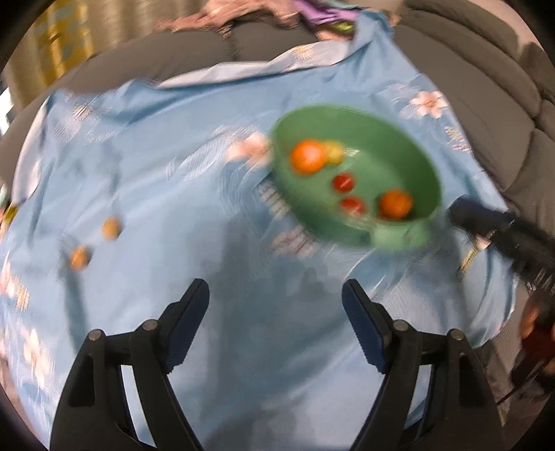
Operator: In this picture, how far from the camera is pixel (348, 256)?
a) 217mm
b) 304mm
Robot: a) 217mm
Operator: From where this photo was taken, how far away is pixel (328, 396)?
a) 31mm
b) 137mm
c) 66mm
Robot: b) 137mm
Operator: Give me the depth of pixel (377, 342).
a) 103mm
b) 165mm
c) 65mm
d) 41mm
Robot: c) 65mm
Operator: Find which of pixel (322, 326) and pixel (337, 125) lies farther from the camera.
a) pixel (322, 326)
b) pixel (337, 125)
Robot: b) pixel (337, 125)
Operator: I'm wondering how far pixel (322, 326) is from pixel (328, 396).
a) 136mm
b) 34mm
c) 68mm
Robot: c) 68mm
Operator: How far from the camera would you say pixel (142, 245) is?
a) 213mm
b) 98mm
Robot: a) 213mm
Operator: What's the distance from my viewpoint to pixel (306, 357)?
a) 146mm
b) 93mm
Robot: a) 146mm
